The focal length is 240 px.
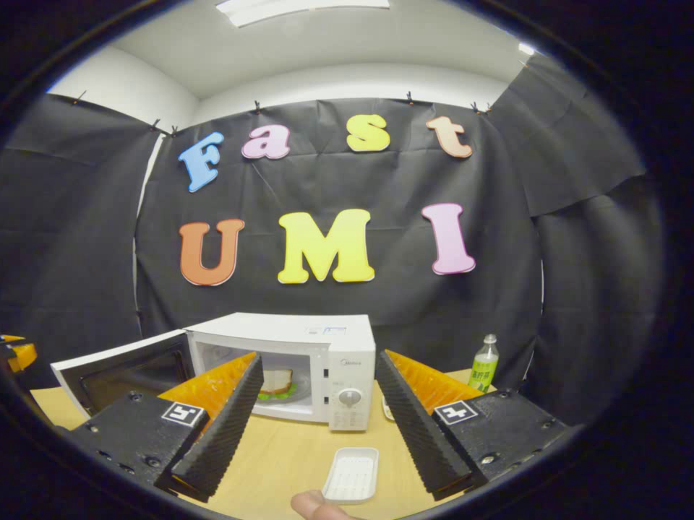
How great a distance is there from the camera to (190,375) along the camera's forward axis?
0.370 m

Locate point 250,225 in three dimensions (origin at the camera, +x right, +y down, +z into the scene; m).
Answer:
(-0.384, -0.160, 0.863)

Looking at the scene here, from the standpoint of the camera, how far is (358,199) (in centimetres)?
88.7

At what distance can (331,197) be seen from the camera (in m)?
0.892

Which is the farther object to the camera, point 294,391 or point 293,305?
point 293,305

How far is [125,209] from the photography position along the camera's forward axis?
2.138 ft

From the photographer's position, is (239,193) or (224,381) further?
(239,193)

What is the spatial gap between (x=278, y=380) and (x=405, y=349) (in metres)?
0.483

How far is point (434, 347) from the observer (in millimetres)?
772

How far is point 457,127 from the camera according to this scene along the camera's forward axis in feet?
2.902

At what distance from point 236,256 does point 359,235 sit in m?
0.494

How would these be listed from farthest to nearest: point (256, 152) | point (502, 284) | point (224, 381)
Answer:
point (256, 152) > point (502, 284) > point (224, 381)

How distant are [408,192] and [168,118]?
163.7 cm

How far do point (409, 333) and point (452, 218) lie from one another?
517 mm

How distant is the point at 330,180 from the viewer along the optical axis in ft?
2.956

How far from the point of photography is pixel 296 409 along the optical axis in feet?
1.359

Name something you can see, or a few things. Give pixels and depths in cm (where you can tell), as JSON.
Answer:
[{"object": "white tray", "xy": [351, 474]}, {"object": "door", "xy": [125, 372]}, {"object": "sandwich", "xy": [275, 381], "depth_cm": 48.7}]

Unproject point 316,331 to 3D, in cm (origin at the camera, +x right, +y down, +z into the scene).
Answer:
(-6.3, 18.1, 48.6)
